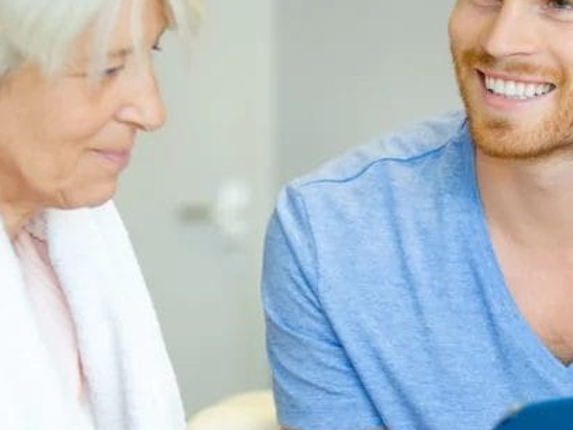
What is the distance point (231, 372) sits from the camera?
13.3 ft

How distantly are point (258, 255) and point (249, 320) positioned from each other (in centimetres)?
15

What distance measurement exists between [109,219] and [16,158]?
0.67 feet

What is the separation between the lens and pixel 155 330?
5.03 feet

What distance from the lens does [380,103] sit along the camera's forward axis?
418 centimetres

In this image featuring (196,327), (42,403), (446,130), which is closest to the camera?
(42,403)

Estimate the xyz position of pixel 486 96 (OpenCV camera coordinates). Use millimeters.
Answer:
(199, -118, 1747)

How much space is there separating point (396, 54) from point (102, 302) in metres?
2.74

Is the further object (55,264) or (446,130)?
(446,130)

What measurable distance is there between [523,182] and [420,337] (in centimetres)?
19

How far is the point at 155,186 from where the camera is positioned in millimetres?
3992

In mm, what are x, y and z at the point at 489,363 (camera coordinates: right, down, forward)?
(197, 144, 1716)

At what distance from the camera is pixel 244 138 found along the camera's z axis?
401 cm

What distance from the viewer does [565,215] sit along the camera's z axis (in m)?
1.78

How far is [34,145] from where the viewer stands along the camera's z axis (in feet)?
4.42

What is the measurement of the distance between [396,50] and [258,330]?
743 mm

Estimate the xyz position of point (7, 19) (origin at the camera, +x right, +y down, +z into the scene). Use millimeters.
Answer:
(-197, -139, 1267)

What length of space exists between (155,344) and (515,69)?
1.55 ft

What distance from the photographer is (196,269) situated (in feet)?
13.2

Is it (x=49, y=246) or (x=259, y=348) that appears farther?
(x=259, y=348)

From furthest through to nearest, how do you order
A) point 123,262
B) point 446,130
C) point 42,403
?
1. point 446,130
2. point 123,262
3. point 42,403

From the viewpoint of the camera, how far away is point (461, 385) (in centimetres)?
171
